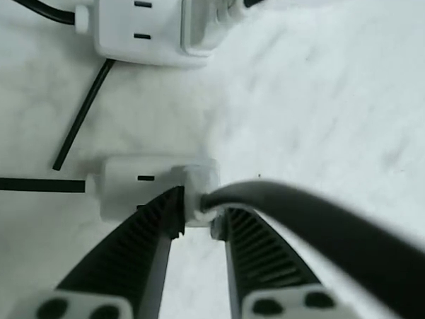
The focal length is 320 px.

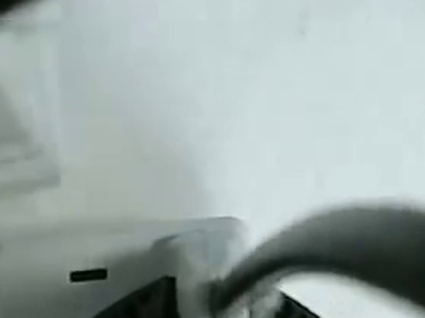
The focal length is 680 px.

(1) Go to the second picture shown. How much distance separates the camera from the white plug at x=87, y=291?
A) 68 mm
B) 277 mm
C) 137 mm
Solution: C) 137 mm
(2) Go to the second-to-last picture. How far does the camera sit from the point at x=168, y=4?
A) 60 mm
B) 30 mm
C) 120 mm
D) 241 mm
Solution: C) 120 mm
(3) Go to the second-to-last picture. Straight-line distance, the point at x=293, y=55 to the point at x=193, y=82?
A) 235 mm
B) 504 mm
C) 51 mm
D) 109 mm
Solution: C) 51 mm
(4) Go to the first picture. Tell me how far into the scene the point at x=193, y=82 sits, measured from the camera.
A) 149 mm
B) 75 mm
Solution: A) 149 mm
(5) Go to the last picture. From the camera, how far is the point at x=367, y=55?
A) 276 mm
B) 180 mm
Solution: B) 180 mm
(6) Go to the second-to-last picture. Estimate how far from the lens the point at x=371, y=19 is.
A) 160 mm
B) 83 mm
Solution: A) 160 mm
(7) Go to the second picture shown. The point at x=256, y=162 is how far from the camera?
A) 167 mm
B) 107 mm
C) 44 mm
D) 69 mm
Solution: A) 167 mm
